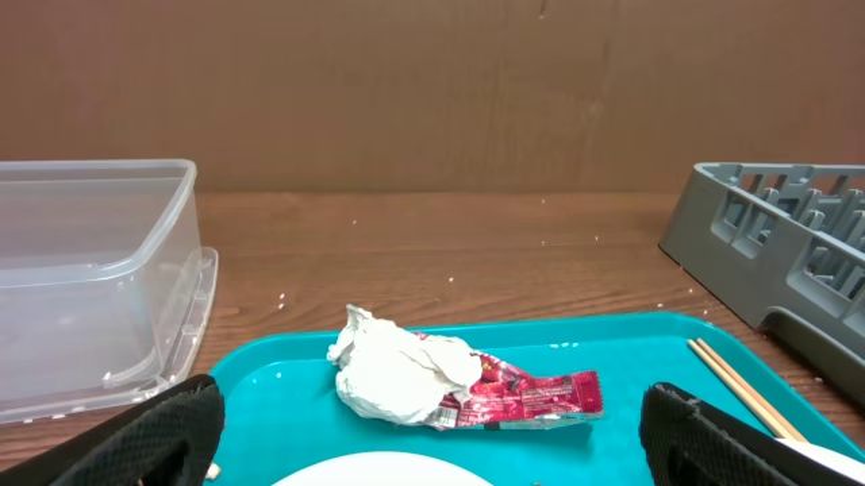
Quick one, camera's view: which side of the red-and-white wrapper is closer to the gripper, right or left?
Left.
Should a hand pushing the red-and-white wrapper toward the gripper rest on its left side, camera's view?
No.
